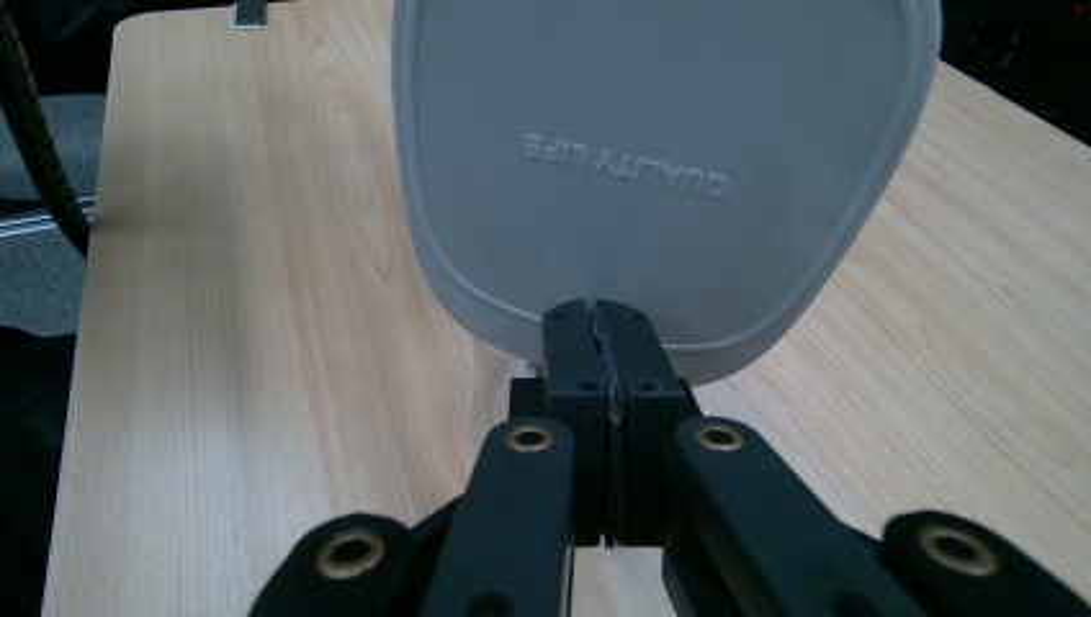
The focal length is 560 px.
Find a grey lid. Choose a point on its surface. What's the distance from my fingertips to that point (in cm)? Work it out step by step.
Where the fingertips would meet: pixel (588, 351), depth ≈ 11.2 cm
Grey lid: pixel (657, 155), depth ≈ 9.5 cm
Forward = object depth - fingertip depth = 9.5 - 11.2 = -1.7 cm
Right of the fingertips ≈ 1.0 cm
Down from the fingertips ≈ -3.5 cm
Straight-line distance = sqrt(forward^2 + right^2 + down^2) = sqrt((-1.7)^2 + 1.0^2 + (-3.5)^2) = 4.0 cm
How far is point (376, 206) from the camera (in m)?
0.290
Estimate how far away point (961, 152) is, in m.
0.359
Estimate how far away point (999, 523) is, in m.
0.202
